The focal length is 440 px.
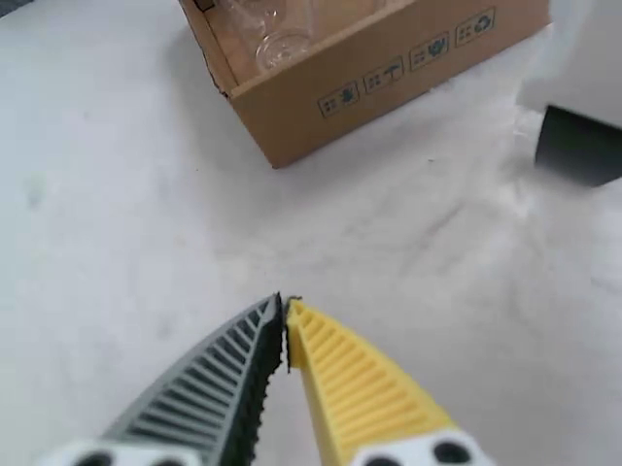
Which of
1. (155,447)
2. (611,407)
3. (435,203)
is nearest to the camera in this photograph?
(155,447)

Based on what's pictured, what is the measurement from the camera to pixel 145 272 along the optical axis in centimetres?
21.5

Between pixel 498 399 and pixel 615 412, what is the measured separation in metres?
0.035

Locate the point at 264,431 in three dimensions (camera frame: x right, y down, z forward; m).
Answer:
(-0.018, 0.075, 0.166)

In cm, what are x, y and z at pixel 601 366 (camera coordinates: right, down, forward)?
(9.6, 4.4, 14.6)

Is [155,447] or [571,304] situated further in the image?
[571,304]

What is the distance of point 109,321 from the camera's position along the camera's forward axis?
0.208 m

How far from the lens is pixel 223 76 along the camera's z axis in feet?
0.672

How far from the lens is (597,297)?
155 mm

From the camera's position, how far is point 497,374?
0.153 metres

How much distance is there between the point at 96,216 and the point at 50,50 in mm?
181

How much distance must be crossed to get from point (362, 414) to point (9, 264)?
0.786 ft

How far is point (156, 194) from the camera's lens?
0.777 feet

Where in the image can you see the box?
[389, 79]

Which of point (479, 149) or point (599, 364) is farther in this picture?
point (479, 149)

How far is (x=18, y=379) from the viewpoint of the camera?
209mm

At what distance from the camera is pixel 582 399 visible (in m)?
0.143

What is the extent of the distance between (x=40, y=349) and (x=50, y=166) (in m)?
0.121
